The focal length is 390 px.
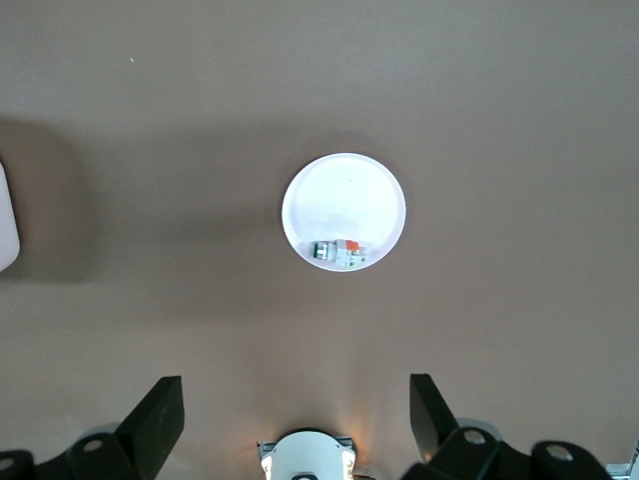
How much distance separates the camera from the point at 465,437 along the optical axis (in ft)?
0.339

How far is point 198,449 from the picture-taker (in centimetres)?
77.0

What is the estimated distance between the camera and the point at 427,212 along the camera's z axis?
1.960ft

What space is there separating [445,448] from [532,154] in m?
0.574

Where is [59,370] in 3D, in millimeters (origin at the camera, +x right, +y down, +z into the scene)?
(-474, 233, 691)

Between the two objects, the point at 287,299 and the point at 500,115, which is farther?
the point at 287,299

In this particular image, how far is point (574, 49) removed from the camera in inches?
20.33

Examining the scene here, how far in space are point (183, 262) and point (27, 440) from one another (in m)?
0.518

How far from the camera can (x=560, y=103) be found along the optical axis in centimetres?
54.2

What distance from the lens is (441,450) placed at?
0.101 meters

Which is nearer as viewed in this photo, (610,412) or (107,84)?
(107,84)

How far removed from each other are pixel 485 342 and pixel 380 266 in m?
0.250

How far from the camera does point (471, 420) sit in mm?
757

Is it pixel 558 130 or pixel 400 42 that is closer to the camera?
pixel 400 42

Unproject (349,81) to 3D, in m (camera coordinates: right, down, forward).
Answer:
(0.039, -0.218, 0.526)

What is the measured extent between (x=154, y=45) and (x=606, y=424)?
104.4 cm

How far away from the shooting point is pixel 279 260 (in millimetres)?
622
